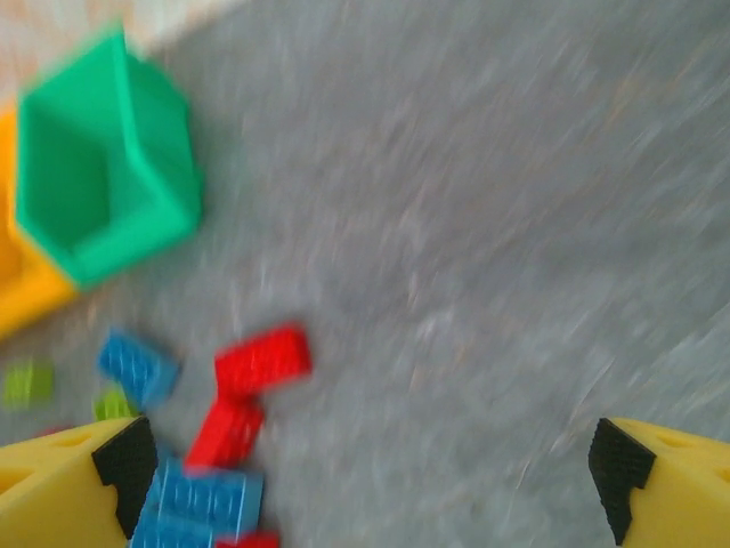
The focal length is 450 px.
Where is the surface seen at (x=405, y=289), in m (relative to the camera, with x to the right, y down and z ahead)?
(0.023, 0.012, 0.288)

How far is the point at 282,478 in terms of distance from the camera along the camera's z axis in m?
0.28

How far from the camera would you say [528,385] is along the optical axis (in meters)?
0.24

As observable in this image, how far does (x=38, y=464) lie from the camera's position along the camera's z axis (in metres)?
0.07

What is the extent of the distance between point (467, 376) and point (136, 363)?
24.0cm

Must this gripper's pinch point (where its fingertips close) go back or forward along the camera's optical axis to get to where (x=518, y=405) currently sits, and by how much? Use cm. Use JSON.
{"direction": "forward", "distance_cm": 15.1}

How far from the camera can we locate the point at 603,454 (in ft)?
0.29

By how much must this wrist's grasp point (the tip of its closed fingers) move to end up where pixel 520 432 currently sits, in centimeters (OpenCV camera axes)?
(8.1, 5.2, 14.7)

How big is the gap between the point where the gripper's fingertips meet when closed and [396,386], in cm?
18.3

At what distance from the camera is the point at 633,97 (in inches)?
10.47

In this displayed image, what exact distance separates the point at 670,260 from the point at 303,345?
0.22 m

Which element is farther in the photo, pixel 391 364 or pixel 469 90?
pixel 469 90

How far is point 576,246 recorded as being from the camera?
25.5 centimetres

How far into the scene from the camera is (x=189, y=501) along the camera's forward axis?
28.1 cm

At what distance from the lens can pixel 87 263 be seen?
350 millimetres

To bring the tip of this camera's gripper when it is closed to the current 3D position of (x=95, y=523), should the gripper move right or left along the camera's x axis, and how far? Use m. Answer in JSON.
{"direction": "left", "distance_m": 0.047}

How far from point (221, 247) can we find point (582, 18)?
12.03 inches

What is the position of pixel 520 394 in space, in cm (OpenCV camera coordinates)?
(8.3, 6.9, 24.5)

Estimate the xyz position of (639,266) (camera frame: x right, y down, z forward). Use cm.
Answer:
(14.6, -0.2, 24.0)

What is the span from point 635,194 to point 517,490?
0.576 feet

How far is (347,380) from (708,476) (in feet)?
0.76

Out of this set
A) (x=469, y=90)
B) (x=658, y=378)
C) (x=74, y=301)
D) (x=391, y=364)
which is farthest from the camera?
(x=74, y=301)

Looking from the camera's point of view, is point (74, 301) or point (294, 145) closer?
point (294, 145)

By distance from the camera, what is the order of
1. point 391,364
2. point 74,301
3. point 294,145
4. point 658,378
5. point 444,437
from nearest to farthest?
point 658,378
point 444,437
point 391,364
point 294,145
point 74,301

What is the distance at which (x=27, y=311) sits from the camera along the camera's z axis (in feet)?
1.24

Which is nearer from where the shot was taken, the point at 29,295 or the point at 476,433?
the point at 476,433

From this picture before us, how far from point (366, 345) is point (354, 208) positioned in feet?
0.32
